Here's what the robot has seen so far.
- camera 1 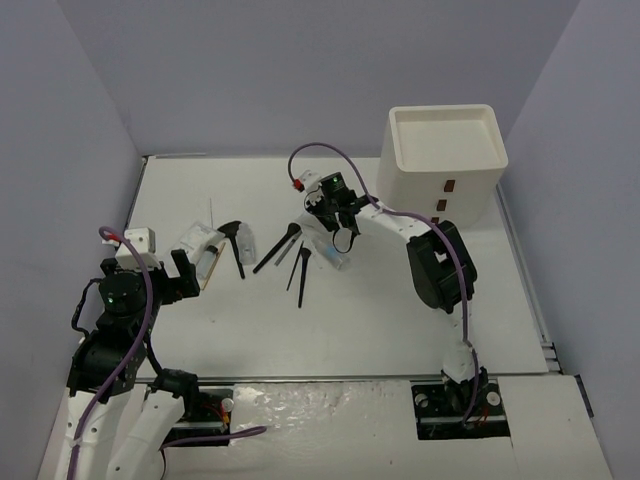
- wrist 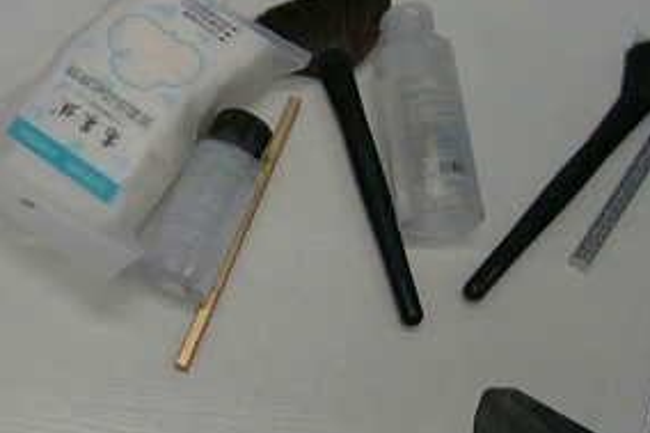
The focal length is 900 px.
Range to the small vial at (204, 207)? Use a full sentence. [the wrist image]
The distance between the lens and the small vial at (204, 207) is 40.0cm.
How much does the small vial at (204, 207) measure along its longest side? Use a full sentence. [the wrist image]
The overall length of the small vial at (204, 207) works out to 9.4cm.
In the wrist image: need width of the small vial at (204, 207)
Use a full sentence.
Measured across, the small vial at (204, 207) comes to 3.3cm.
